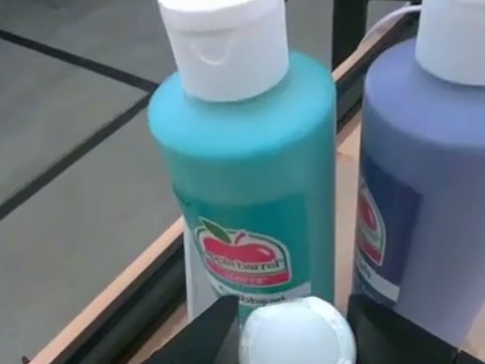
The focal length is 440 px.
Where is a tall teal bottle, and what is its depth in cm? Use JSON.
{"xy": [240, 115], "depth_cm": 10.2}
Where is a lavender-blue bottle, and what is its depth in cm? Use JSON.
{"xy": [476, 94], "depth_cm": 9.8}
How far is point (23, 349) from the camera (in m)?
1.24
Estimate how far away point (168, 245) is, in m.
0.24
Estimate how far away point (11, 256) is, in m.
1.47
